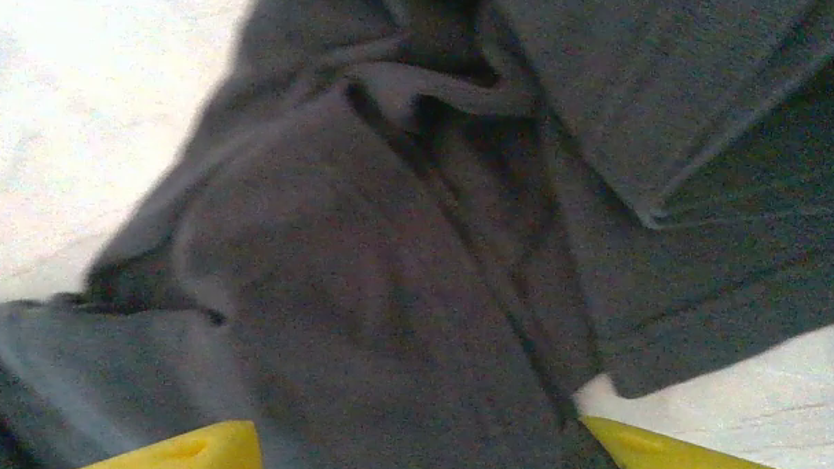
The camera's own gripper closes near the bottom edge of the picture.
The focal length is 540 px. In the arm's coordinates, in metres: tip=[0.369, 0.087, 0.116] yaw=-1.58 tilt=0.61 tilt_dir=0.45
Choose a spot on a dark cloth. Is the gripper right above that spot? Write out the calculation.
Dark cloth: at (382, 299)
Going straight down, the gripper lands at: (494, 364)
Offset right in the picture ≈ -0.037 m
Offset up in the picture ≈ 0.024 m
Picture right, in the arm's axes = (cos(yaw), sin(yaw)) = (cos(-1.58), sin(-1.58)) = (-0.009, -1.000)
Picture up, in the arm's axes = (-sin(yaw), cos(yaw)) = (1.000, -0.009)
Move = offset right · picture right + offset up · picture up = -0.037 · (-0.009, -1.000) + 0.024 · (1.000, -0.009) = (0.024, 0.037) m
Goal = tip + move = (0.369, 0.087) + (0.024, 0.037) = (0.393, 0.124) m
Distance to move = √(0.024² + 0.037²) = 0.044 m
Lined up (within 0.02 m)? 0.044 ≥ 0.02, so no
